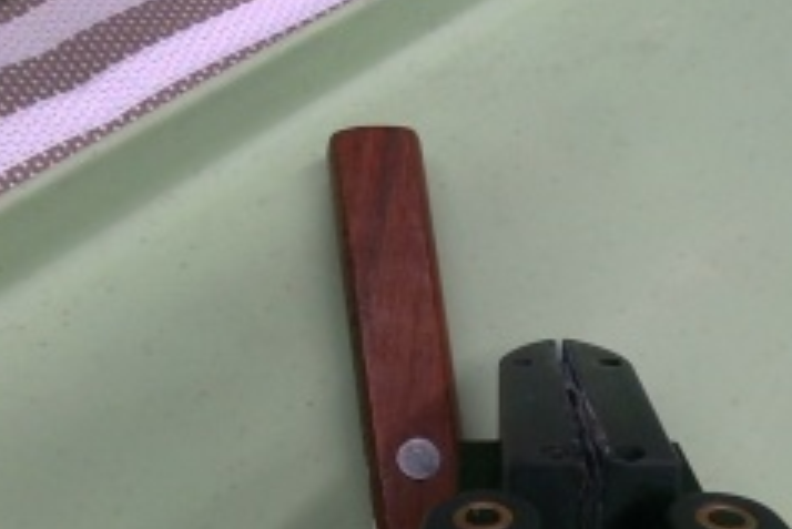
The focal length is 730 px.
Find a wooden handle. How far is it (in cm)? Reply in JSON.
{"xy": [374, 154], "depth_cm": 12.9}
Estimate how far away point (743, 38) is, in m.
0.168
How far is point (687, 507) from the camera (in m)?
0.072
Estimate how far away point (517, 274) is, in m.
0.132
